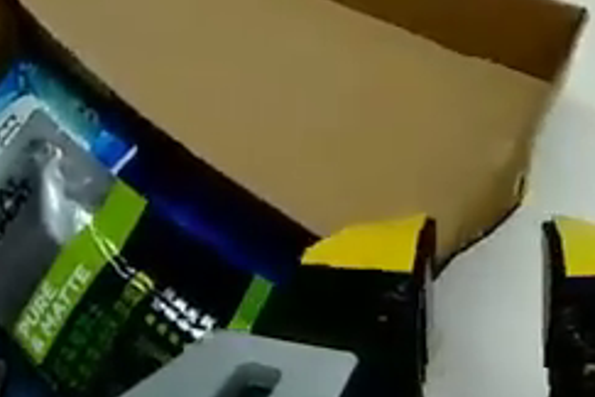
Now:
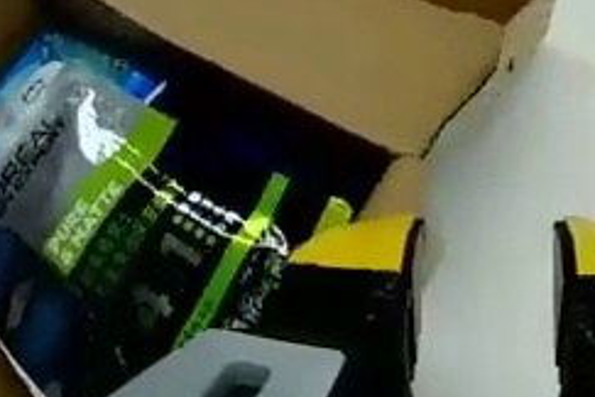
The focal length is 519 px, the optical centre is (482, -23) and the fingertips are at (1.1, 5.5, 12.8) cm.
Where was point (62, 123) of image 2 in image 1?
[28, 187]
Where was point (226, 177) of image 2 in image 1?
[201, 276]
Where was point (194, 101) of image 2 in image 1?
[165, 180]
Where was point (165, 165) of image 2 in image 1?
[134, 254]
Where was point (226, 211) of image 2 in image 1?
[202, 316]
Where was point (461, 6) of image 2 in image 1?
[473, 49]
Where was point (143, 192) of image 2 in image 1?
[113, 281]
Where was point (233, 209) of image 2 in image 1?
[209, 314]
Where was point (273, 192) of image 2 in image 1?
[252, 300]
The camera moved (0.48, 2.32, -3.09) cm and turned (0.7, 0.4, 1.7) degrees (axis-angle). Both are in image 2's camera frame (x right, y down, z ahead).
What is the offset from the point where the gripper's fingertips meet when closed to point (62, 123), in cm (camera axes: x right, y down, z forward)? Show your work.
Match in image 1: (28, 187)
Lens distortion: too large to triangulate
Depth ≈ 15.3 cm
Right of the camera ≈ -17.0 cm
Down from the camera ≈ 5.9 cm
Offset = (right, down, depth) - fingertips = (-17.0, 5.9, 15.3) - (1.1, 5.5, 12.8) = (-18.1, 0.4, 2.5) cm
Would the fingertips close on that exact spot? no
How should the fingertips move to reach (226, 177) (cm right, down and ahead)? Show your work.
Match in image 1: (201, 276)
Lens distortion: too large to triangulate
Depth ≈ 14.7 cm
Right of the camera ≈ -8.4 cm
Down from the camera ≈ 6.6 cm
Offset = (right, down, depth) - fingertips = (-8.4, 6.6, 14.7) - (1.1, 5.5, 12.8) = (-9.5, 1.1, 1.9) cm
Would the fingertips close on that exact spot? no
